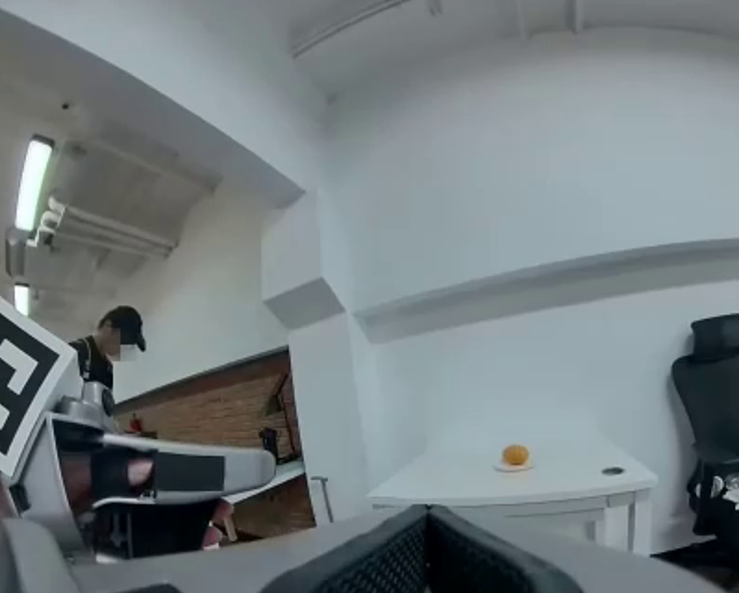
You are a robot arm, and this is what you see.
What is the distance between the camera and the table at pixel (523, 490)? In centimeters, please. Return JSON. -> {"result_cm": 50.5}
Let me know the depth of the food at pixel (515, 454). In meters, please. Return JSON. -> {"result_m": 0.690}
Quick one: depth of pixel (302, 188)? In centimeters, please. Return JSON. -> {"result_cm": 149.8}
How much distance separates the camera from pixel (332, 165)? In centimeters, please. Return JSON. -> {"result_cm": 172.0}
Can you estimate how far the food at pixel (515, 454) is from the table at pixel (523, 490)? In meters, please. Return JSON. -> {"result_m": 0.201}
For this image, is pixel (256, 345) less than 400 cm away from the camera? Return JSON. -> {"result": true}
